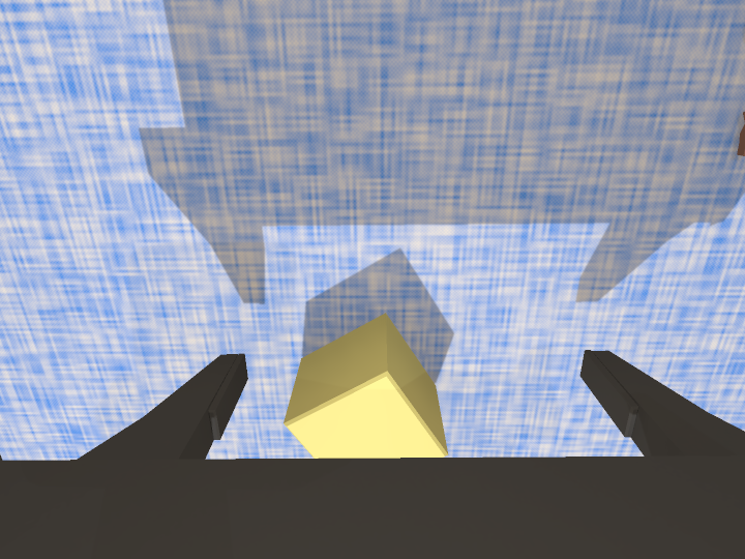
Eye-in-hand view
Is the cube at (366, 399) within a radius of 4cm around the gripper fingertips?
Options: No | Yes
Answer:
Yes
From the wrist camera view, is the spot at (288, 127) on the gripper's left side?
Options: No | Yes
Answer:
Yes
does the spot at (469, 394) fall within 3cm of gripper tips
Options: Yes | No
Answer:
No
what correction lines the end effector up with the spot at (673, 54)? horizontal and vertical
Options: right by 6.8cm; down by 8.5cm | right by 6.8cm; up by 8.5cm | left by 6.8cm; up by 8.5cm | left by 6.8cm; down by 8.5cm
Answer:
right by 6.8cm; up by 8.5cm
How far forward, along the gripper's axis, is the spot at (288, 127) from the tips of the jaws? In centimetres, please.
Answer:
1.9cm
How far forward of the tool tip is the spot at (673, 54), along the tool axis? In centimetres, please.
Answer:
1.8cm
